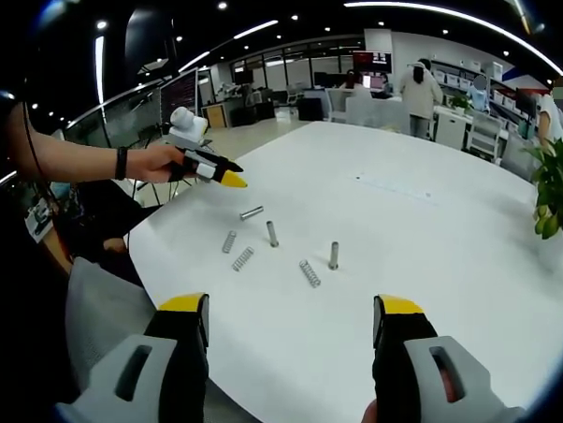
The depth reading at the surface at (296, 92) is 479 cm.
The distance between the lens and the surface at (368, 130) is 93 cm.
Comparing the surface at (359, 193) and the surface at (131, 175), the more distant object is the surface at (359, 193).
